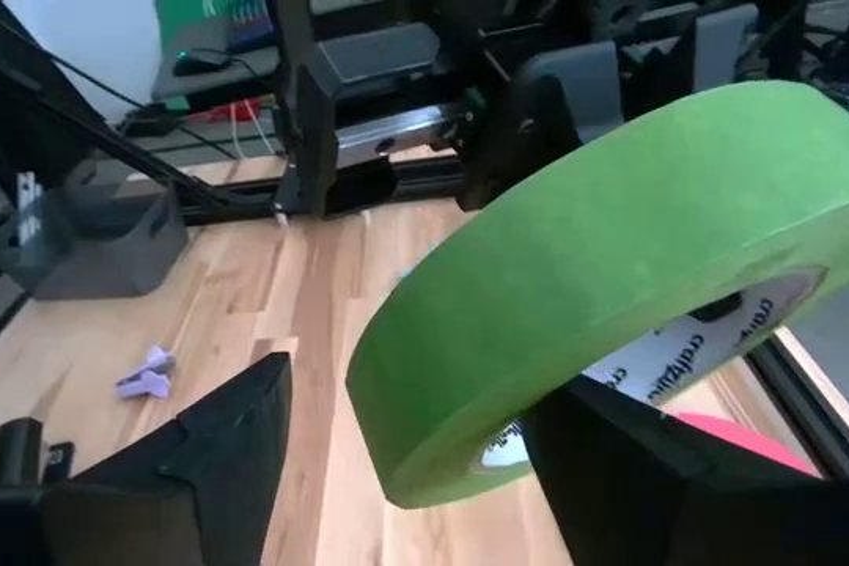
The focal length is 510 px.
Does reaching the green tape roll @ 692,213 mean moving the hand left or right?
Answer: right
